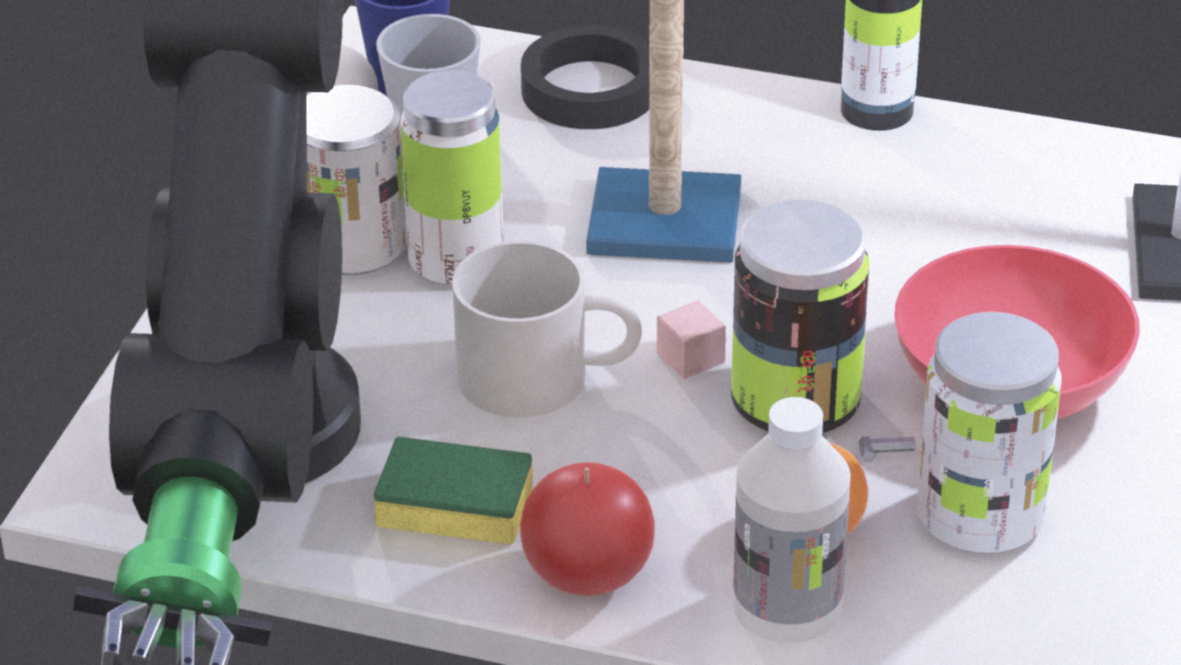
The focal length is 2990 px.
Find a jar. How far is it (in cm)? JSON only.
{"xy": [800, 311], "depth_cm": 182.2}
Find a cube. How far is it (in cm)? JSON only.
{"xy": [691, 339], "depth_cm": 192.0}
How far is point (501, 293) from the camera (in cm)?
194.7
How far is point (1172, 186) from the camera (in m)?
2.074
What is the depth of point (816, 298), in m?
1.818
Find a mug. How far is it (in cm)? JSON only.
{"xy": [531, 348], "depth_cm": 187.5}
